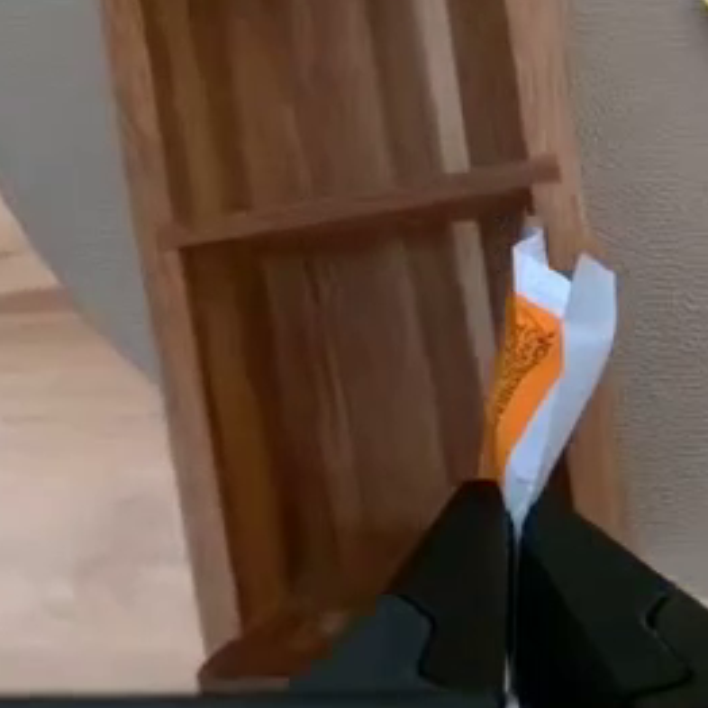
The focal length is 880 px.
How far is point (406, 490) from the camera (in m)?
0.194
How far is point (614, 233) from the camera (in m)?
0.186
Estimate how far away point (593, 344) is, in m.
0.104
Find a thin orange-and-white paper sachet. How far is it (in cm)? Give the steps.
Position in the image: (541, 368)
Endpoints: (498, 371), (597, 384)
Apparent size = sqrt((597 - 498)^2 + (384 - 371)^2) = 100 px
Actual size ≈ 1.2 cm
Distance from the camera = focal length * actual size / apparent size = 880 * 1.2 / 100 = 10.6 cm
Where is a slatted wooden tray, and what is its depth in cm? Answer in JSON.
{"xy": [314, 206], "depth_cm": 15.7}
